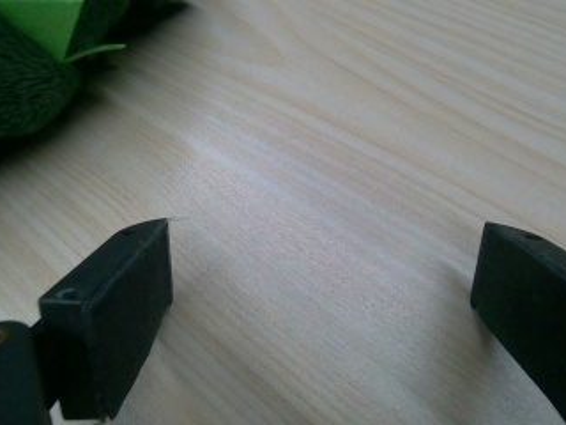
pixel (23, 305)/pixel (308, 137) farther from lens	pixel (308, 137)
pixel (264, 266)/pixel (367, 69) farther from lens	pixel (367, 69)
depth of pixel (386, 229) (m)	0.113
